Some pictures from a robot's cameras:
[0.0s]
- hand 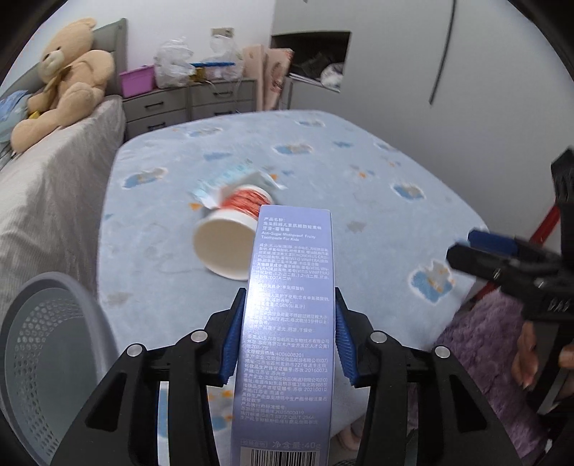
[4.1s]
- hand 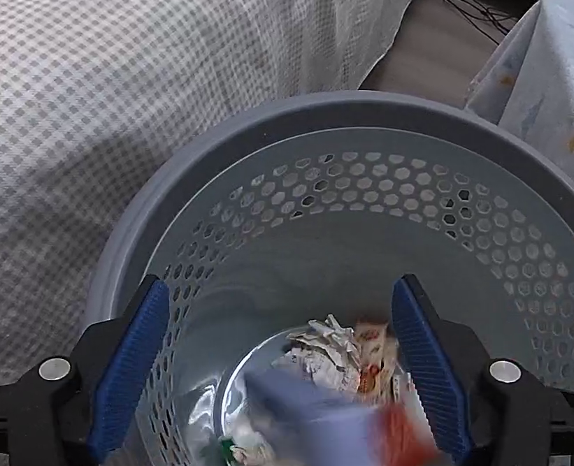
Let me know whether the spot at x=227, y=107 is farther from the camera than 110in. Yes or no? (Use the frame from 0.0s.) no
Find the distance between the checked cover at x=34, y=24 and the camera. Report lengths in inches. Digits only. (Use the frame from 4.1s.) 6.3
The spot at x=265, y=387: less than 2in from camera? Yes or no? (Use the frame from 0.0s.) no
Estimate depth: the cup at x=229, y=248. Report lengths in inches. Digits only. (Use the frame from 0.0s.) 7.3
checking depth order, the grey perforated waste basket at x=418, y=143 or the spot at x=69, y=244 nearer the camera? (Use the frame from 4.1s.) spot at x=69, y=244
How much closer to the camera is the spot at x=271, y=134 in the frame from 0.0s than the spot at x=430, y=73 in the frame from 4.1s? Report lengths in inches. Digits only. 20.9
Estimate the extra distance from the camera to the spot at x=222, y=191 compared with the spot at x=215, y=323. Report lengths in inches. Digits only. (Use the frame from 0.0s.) 5.1
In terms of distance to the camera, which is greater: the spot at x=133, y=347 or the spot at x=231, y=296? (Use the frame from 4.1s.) spot at x=231, y=296
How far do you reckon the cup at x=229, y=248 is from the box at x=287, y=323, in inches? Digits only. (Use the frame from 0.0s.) 4.3
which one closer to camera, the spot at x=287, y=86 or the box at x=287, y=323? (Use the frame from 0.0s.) box at x=287, y=323
